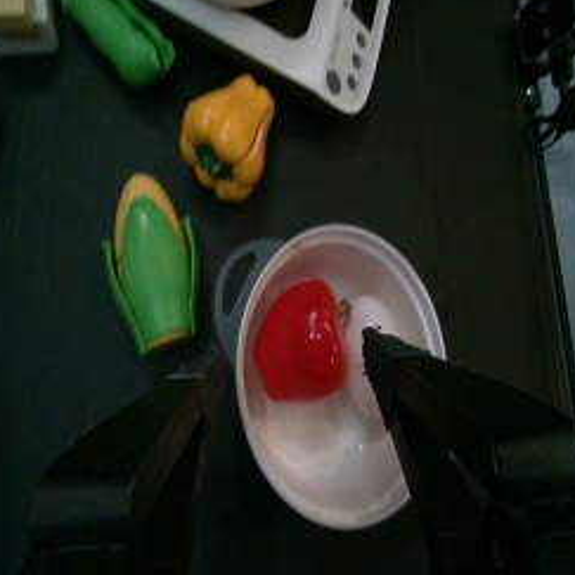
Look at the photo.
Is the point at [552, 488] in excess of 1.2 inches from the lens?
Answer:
Yes.
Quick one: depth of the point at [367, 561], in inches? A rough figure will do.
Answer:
The depth is 8 inches.
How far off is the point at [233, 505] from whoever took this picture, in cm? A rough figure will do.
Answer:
About 20 centimeters from the camera.
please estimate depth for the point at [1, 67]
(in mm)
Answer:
That's 197 millimeters.
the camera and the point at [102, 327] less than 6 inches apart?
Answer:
No.
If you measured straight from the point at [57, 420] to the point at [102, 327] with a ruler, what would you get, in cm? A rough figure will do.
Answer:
They're about 4 centimeters apart.
